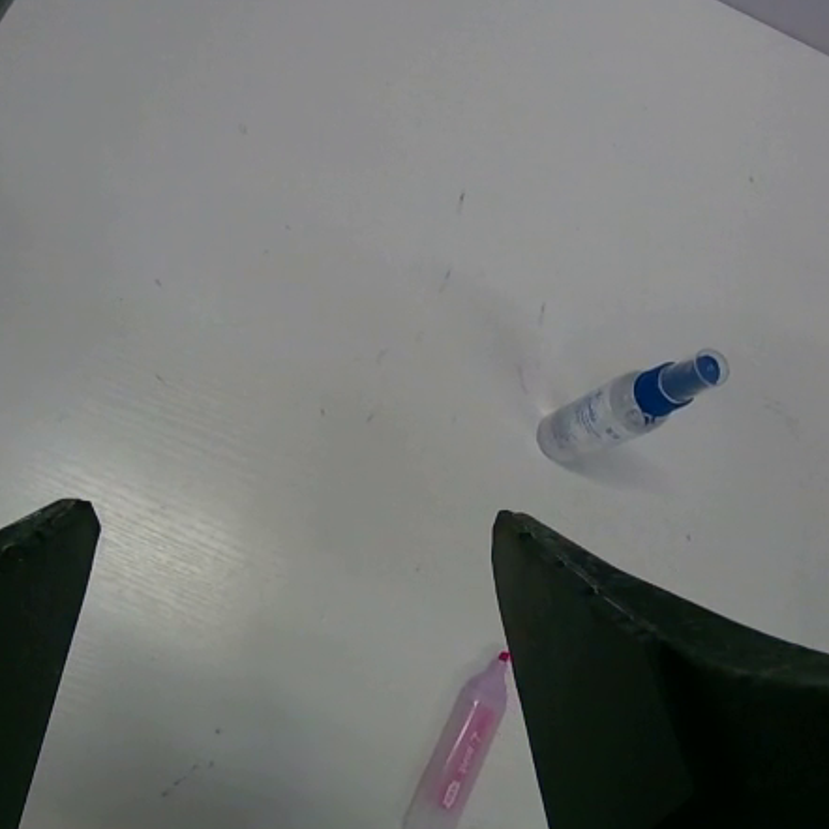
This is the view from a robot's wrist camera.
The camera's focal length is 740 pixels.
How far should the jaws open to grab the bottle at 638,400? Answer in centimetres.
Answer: Just about 2.9 cm.
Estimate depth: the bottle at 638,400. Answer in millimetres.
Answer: Maybe 346 mm.
